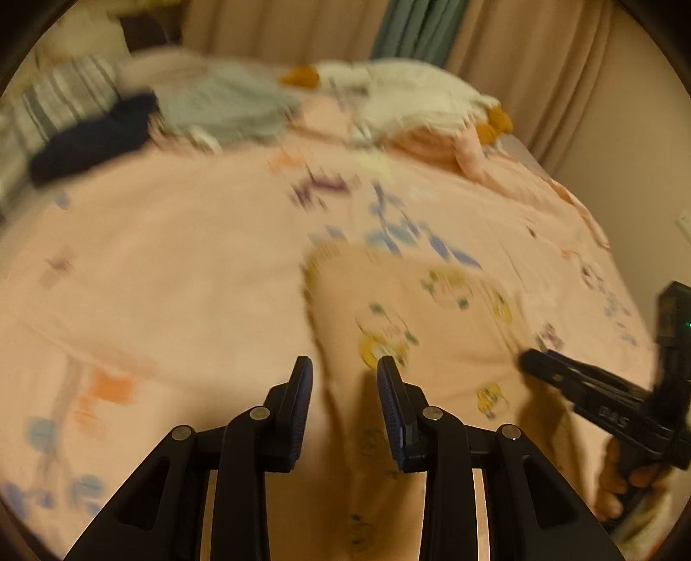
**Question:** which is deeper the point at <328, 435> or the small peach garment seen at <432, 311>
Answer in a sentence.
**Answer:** The small peach garment seen at <432, 311>, it's more distant.

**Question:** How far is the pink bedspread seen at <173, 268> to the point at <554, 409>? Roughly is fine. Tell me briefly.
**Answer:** About 0.33 m, straight-line.

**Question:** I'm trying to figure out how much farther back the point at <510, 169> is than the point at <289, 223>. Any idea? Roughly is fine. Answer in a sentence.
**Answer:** The gap is 0.27 m.

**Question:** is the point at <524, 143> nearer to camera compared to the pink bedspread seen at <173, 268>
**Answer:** No

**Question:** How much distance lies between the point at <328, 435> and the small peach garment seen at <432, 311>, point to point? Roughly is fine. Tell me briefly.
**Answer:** 0.11 m

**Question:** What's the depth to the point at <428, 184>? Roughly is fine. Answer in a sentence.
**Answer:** I'd estimate 0.43 m.

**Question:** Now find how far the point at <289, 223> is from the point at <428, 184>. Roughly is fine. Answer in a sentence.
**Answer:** It's about 0.29 m.

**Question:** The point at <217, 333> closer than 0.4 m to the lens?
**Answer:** Yes

